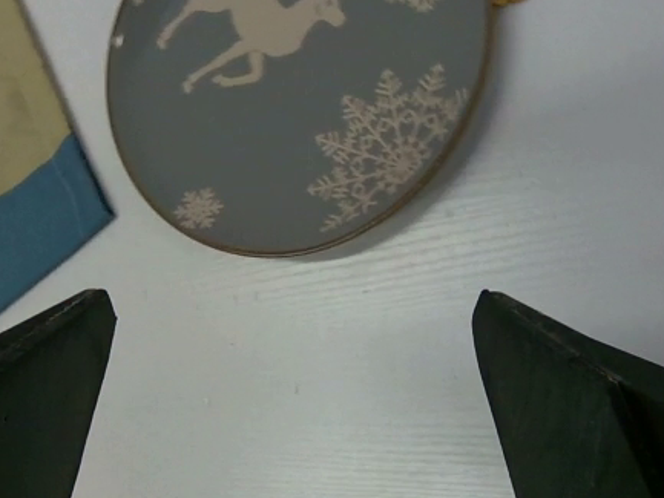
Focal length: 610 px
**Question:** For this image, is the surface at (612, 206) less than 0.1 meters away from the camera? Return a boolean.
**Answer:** false

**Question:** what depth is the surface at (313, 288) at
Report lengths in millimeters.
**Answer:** 307

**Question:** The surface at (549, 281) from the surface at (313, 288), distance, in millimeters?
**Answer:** 110

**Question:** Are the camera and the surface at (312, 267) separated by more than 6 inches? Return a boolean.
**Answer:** true

